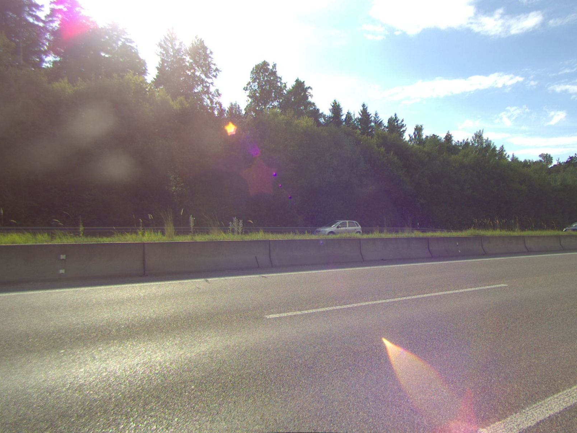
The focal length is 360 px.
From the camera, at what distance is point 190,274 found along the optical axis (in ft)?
29.3

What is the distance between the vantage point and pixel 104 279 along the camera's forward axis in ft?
26.9

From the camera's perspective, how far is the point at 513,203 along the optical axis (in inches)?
2119

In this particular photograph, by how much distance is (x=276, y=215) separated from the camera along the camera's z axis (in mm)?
34346

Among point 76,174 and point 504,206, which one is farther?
point 504,206

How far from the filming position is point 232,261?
10.2m

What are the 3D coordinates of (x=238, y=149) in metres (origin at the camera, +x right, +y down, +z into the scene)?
(-4.37, -5.65, 31.57)

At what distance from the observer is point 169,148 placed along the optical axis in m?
29.1

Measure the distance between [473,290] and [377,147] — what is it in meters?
37.5

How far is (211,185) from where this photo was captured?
33.4 meters

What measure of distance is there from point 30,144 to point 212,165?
41.4 ft

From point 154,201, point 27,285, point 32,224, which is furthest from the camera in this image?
point 154,201

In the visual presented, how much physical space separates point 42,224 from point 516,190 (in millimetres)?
57881

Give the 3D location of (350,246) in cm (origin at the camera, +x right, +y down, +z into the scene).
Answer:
(219, 101, 1234)

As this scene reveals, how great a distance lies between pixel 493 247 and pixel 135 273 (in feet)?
49.6

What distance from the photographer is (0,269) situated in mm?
7884

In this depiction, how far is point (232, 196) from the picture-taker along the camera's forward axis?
34.0 meters

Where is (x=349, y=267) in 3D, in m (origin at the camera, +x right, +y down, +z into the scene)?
(1.78, 1.42, 10.19)

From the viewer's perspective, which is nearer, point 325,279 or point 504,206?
point 325,279

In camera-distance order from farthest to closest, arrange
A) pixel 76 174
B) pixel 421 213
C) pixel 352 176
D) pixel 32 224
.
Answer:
pixel 421 213
pixel 352 176
pixel 76 174
pixel 32 224

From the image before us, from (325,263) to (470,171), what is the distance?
46.3 m

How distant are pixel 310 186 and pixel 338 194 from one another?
11.8ft

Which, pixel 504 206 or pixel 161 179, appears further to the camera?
pixel 504 206
